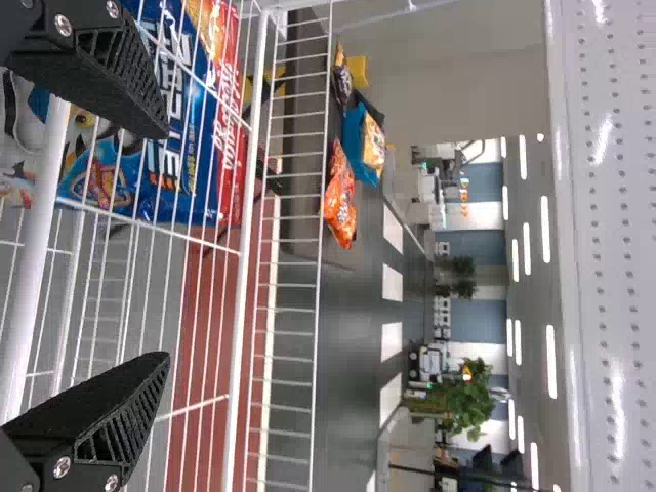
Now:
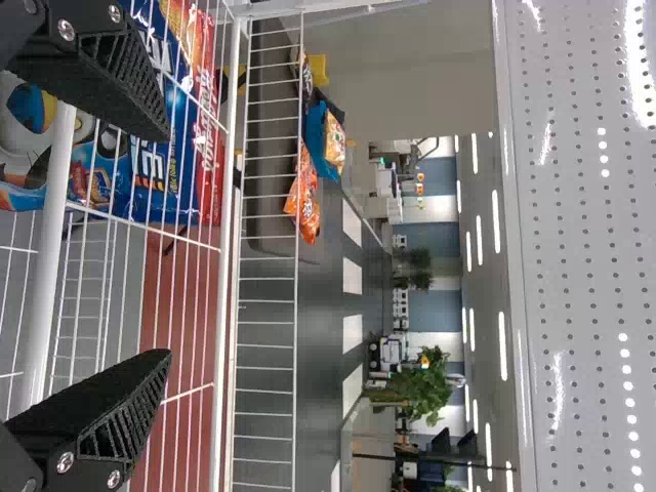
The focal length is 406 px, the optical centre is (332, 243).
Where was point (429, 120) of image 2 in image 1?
[475, 122]
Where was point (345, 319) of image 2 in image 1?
[384, 326]
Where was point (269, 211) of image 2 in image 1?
[302, 213]
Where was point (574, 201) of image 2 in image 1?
[643, 203]
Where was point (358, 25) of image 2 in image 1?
[399, 24]
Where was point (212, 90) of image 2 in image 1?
[235, 85]
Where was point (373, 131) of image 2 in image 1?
[414, 134]
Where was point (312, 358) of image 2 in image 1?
[347, 364]
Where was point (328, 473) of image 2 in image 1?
[363, 482]
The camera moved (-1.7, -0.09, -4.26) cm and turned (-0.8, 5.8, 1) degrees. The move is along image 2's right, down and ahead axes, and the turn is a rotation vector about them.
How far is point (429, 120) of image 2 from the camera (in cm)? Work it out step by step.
Same point in image 1: (475, 122)
Lens distortion: small
Without the rotation = (475, 122) rotated by (0.8, -5.8, -1) degrees = (429, 117)
Disparity in y = 117 - 120 = -3 px, too small to triangulate
Estimated depth ≈ 205.3 cm
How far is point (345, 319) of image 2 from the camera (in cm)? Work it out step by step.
Same point in image 1: (384, 326)
Lens distortion: small
Without the rotation = (384, 326) rotated by (0.8, -5.8, -1) degrees = (344, 319)
Disparity in x = 344 - 345 = -1 px, too small to triangulate
Estimated depth ≈ 606.6 cm
